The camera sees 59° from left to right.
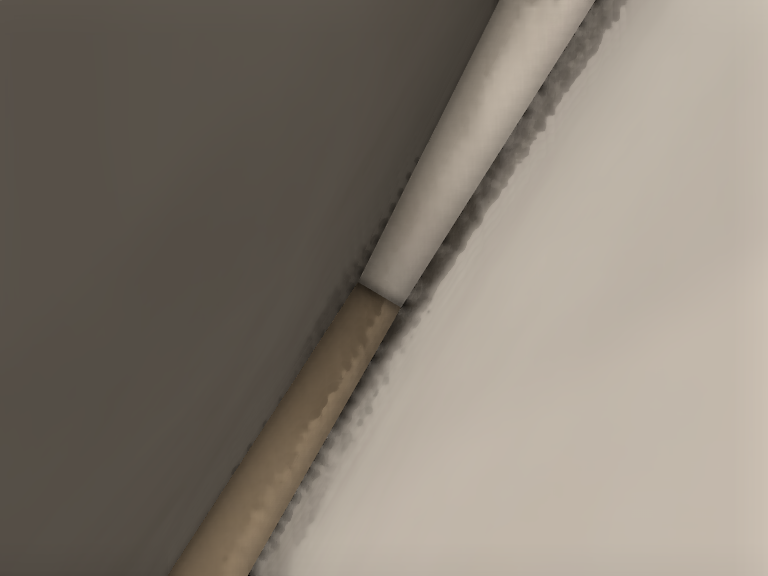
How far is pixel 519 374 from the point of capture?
13.1 cm

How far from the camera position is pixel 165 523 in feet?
2.048

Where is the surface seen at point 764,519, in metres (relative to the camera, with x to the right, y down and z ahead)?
(0.025, 0.015, 0.045)

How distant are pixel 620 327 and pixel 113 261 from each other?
14.5 cm

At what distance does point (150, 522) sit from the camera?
20.96 inches

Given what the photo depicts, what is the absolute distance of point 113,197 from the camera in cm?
16.8

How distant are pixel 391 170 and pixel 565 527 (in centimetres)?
70.7

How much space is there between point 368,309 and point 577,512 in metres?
1.262

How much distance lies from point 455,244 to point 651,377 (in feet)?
1.988

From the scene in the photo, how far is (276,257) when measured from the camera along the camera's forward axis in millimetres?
411

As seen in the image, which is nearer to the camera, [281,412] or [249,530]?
[249,530]

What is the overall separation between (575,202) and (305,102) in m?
0.143

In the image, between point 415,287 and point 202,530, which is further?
point 415,287

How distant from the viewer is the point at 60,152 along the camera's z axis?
13.6cm

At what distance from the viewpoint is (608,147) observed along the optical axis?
0.178 meters

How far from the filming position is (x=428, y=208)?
3.738 feet

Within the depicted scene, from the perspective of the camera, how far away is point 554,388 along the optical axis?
10.5 cm

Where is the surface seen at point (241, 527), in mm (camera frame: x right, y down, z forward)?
(-219, 368, 1048)

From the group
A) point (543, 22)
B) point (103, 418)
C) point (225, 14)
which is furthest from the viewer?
point (543, 22)

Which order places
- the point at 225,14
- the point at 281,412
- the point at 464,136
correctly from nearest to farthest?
1. the point at 225,14
2. the point at 464,136
3. the point at 281,412

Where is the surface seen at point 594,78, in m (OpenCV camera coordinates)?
(0.095, -0.095, 0.309)

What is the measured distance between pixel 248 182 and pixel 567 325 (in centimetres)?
18.0

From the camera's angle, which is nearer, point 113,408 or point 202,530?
point 113,408
